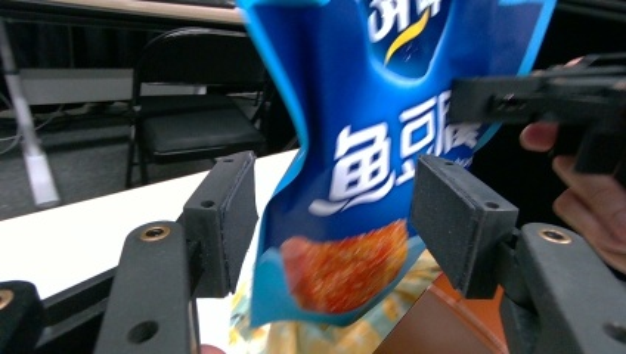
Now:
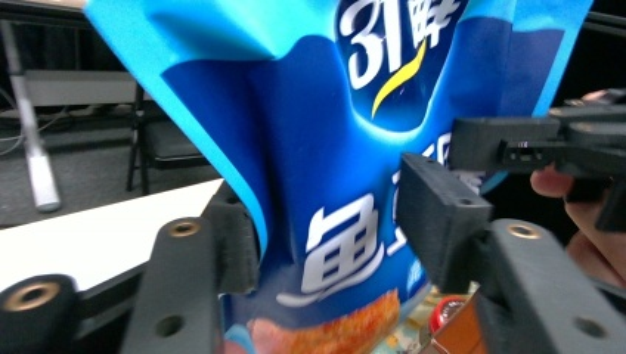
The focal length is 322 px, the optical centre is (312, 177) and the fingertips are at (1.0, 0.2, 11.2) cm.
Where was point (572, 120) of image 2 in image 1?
[550, 77]
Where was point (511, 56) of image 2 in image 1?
[498, 26]
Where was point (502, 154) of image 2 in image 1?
[492, 104]
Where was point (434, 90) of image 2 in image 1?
[436, 51]
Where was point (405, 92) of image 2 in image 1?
[411, 48]
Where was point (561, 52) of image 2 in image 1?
[540, 23]
